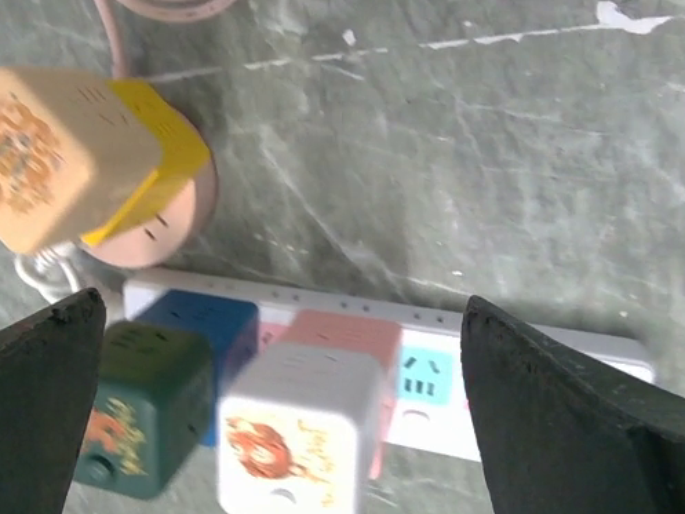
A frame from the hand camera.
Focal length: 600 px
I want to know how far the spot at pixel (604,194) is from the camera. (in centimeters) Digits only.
31.2
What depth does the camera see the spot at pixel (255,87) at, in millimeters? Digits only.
333
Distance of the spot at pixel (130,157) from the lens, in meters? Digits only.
0.240
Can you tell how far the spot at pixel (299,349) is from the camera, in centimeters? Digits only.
26.9
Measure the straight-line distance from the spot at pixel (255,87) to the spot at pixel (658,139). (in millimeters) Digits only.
211
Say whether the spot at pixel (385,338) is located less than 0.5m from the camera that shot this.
yes
